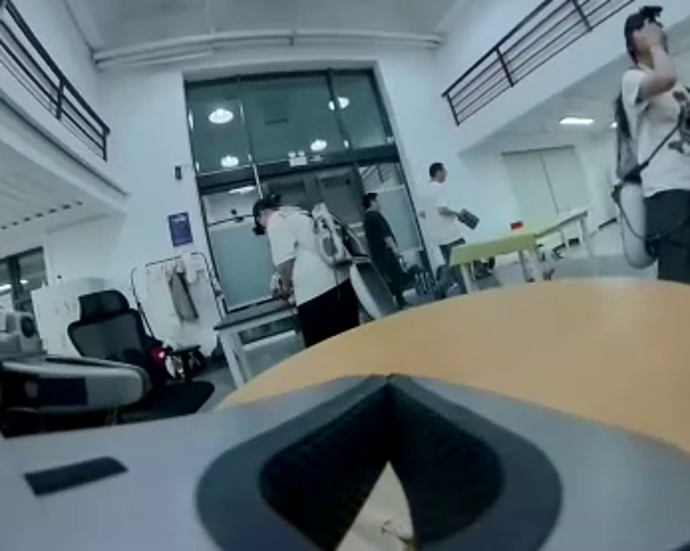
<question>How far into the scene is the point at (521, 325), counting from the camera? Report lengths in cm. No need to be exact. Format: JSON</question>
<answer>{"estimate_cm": 58}</answer>
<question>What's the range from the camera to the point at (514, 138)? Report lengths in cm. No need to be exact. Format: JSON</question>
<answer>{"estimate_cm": 478}</answer>
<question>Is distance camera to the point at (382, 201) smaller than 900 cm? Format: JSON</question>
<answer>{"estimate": true}</answer>
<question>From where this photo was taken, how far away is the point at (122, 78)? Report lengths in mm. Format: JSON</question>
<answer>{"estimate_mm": 3869}</answer>
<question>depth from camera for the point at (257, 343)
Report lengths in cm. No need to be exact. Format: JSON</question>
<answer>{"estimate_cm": 489}</answer>
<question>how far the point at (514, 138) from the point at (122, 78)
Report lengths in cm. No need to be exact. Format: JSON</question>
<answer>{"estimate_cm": 710}</answer>
